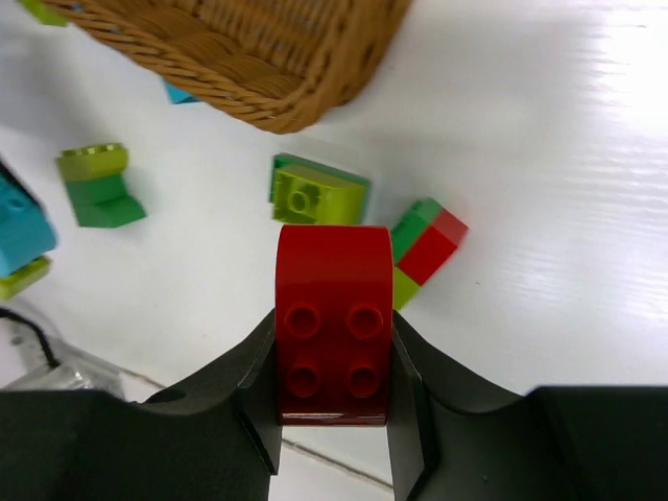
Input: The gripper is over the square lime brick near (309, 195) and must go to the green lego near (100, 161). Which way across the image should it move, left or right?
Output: left
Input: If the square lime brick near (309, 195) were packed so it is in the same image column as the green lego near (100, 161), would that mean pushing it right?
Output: no
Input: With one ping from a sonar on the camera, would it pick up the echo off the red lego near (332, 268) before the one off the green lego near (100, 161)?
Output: yes
